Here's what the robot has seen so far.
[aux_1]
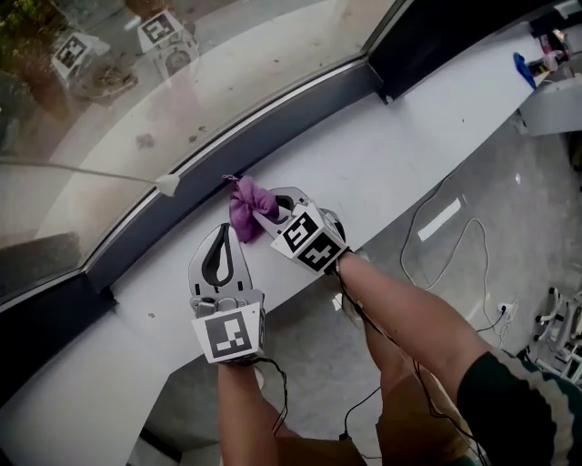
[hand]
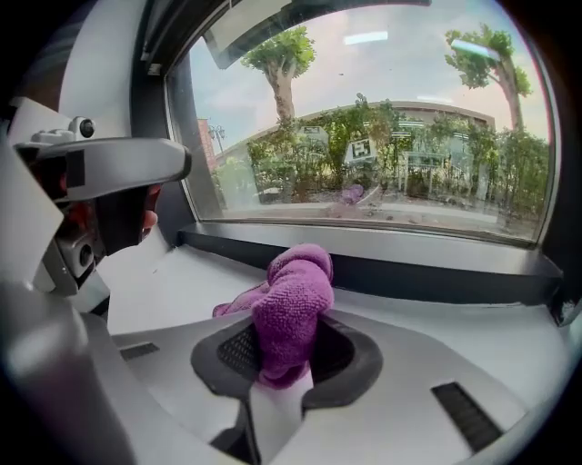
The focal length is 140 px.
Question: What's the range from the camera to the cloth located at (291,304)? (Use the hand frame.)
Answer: 2.8 in.

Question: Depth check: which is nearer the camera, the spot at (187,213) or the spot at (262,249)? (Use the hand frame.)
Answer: The spot at (262,249).

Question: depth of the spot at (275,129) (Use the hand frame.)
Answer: 7.8 in.

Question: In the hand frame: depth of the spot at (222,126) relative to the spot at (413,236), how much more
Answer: 4.2 in.

